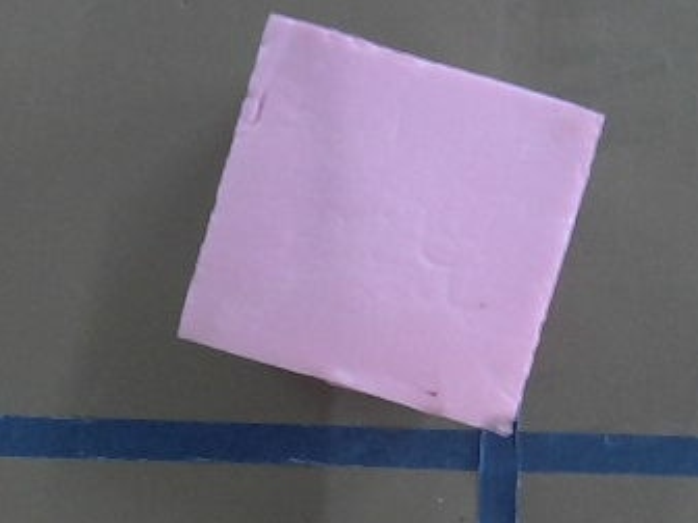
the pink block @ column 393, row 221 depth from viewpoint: 170 millimetres
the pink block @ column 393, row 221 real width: 61 millimetres
